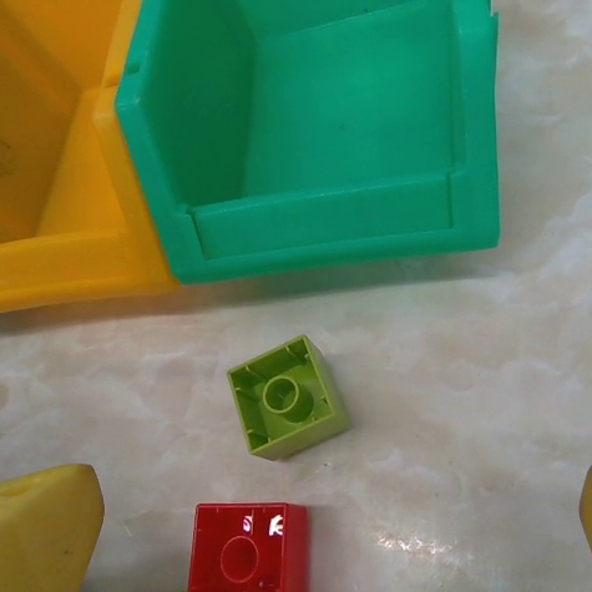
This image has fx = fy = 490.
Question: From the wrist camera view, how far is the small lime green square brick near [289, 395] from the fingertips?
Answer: Approx. 8.8 centimetres.

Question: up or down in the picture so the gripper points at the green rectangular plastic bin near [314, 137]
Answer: Up.

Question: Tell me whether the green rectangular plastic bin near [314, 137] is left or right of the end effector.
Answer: Left.

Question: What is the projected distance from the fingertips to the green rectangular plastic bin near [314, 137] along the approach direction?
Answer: Approx. 18.2 centimetres.

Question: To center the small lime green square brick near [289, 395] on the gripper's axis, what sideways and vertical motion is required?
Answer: 1.8 centimetres to the left, 3.5 centimetres down.

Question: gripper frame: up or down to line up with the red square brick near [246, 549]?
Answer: Down.

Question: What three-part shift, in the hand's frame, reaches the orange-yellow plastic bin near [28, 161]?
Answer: 16.6 centimetres to the left, 2.8 centimetres up, 19.9 centimetres forward.

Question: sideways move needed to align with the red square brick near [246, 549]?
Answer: 3.0 centimetres to the left.

